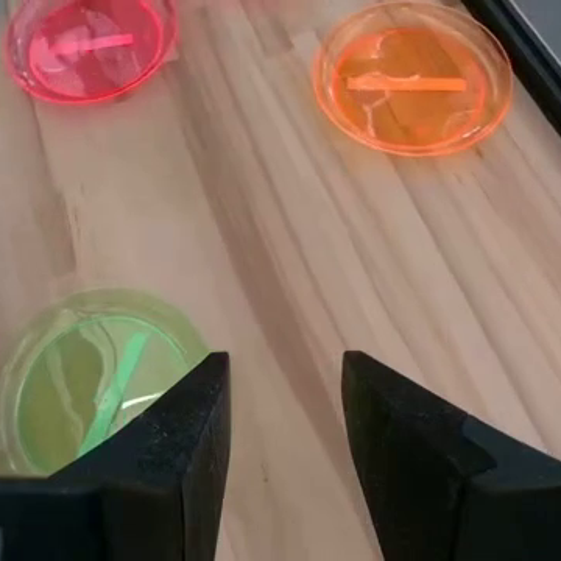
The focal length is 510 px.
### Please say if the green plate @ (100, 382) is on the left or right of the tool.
Left.

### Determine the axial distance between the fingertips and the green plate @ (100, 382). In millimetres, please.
About 210 millimeters.

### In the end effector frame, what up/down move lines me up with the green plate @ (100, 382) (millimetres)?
Down by 131 millimeters.

